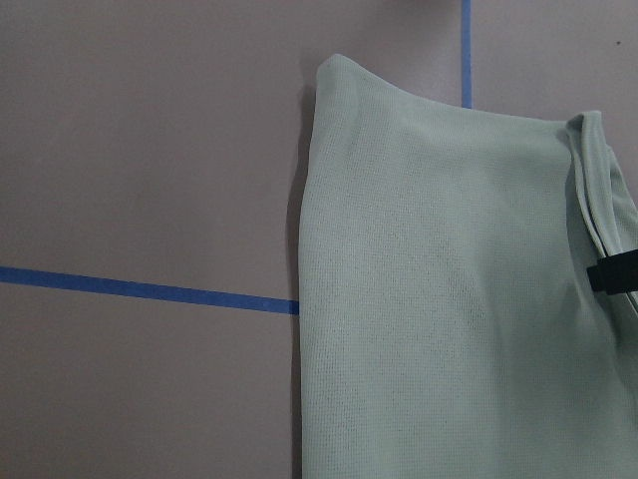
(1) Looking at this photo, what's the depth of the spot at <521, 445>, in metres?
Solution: 0.352
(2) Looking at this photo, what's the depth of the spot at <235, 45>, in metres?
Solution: 0.380
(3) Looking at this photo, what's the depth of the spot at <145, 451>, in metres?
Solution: 0.290
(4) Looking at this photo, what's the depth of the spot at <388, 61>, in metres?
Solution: 0.415
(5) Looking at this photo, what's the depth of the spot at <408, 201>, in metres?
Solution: 0.380
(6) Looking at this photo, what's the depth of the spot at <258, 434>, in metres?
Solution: 0.309
